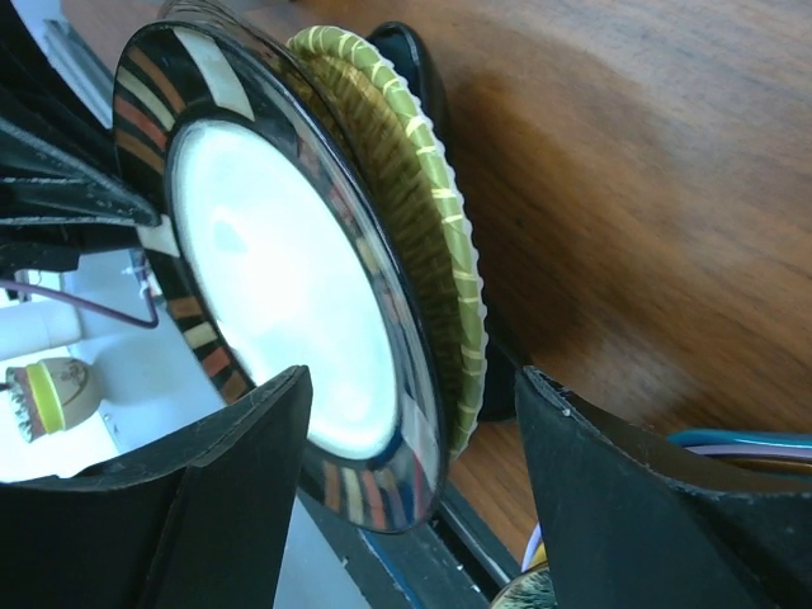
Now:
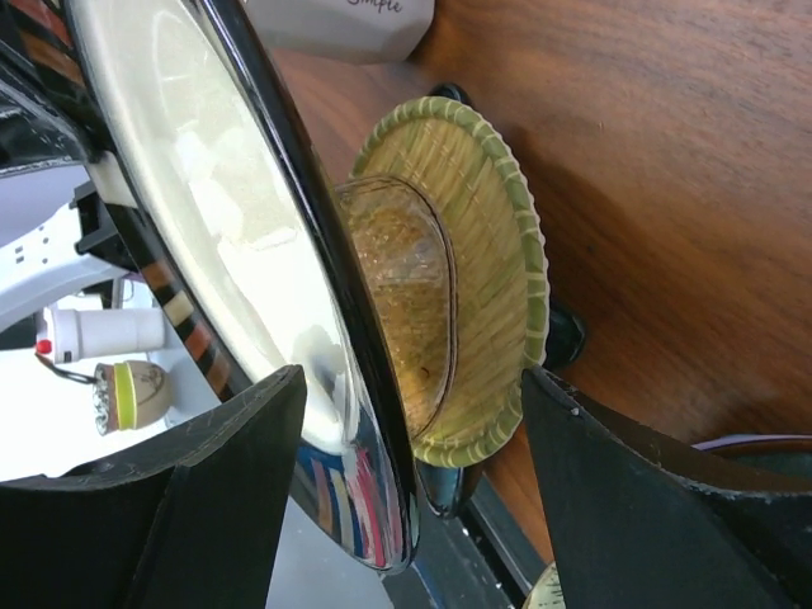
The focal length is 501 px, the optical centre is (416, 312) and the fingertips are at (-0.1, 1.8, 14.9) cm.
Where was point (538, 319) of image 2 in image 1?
[472, 330]
